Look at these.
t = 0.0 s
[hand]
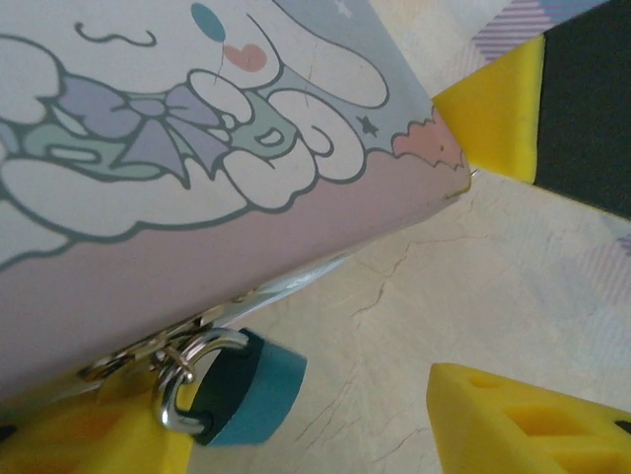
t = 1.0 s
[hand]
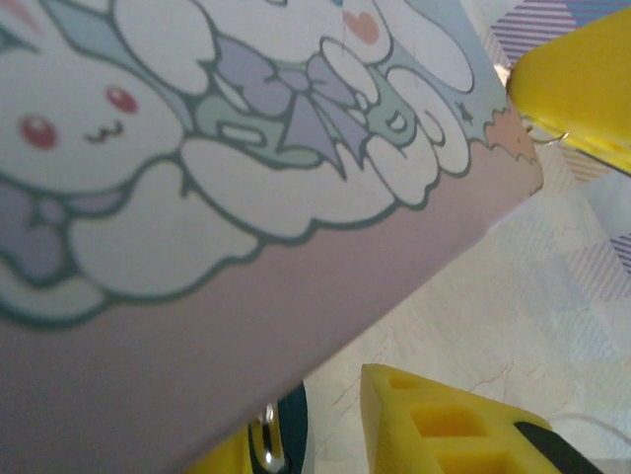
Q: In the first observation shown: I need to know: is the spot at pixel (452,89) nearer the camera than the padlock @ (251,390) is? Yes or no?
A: no
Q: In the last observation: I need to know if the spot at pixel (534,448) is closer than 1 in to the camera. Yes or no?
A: no
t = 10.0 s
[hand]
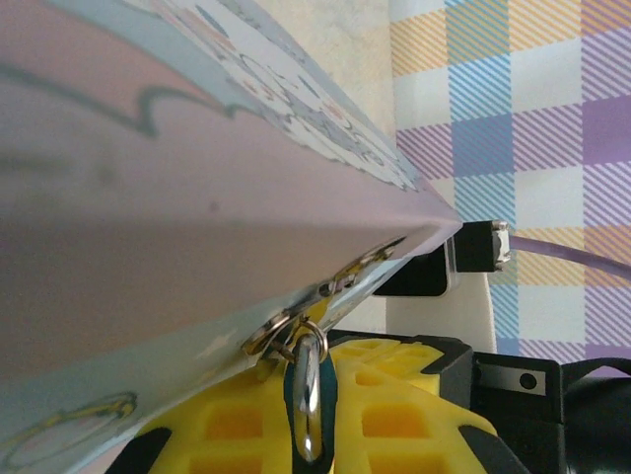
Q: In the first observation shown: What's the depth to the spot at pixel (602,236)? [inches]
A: 17.4 in
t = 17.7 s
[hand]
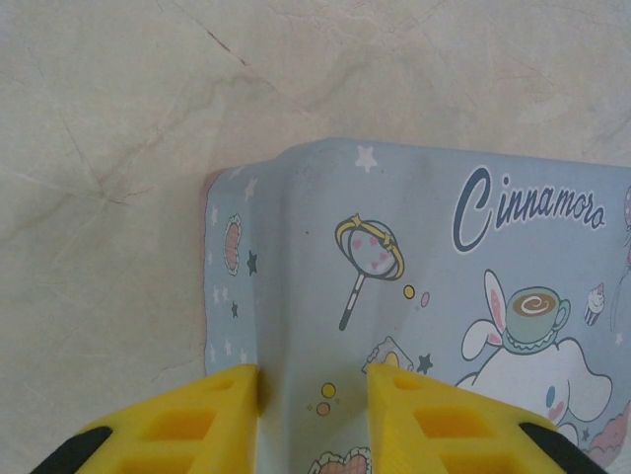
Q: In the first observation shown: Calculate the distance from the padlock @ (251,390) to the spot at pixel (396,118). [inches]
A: 2.7 in
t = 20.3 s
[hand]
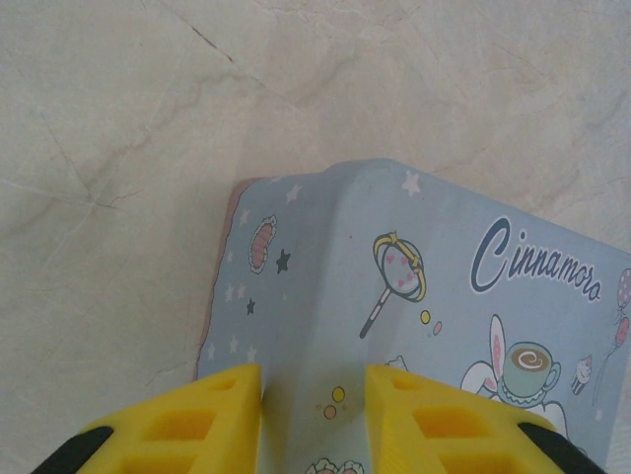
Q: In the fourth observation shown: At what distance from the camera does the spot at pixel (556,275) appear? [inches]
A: 5.0 in
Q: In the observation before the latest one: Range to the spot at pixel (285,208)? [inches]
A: 3.3 in
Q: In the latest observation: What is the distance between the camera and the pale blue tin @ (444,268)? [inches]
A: 3.9 in
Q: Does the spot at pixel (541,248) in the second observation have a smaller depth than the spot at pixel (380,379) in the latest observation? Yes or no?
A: no
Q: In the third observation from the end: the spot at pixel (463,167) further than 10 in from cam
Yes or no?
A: yes
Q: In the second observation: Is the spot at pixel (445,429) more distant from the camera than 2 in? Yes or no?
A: yes
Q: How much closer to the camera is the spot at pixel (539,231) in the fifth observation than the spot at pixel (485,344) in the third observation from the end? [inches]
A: 2.0 in
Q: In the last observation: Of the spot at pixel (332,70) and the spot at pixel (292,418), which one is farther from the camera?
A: the spot at pixel (332,70)
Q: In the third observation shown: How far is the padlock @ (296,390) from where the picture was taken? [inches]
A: 2.8 in
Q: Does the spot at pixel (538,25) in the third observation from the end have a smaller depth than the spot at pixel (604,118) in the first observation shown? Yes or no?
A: no
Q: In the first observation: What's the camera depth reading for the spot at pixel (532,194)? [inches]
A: 14.3 in
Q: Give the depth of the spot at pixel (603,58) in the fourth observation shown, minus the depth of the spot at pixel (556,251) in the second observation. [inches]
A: -1.8 in
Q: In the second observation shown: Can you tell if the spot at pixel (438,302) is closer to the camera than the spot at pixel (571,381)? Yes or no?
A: yes
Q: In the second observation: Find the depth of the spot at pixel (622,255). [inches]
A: 21.2 in
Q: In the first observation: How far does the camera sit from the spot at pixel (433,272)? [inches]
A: 8.1 in
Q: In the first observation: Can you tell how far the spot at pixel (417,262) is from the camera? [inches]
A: 7.9 in
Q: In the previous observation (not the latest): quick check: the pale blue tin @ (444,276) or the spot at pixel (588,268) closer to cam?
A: the pale blue tin @ (444,276)
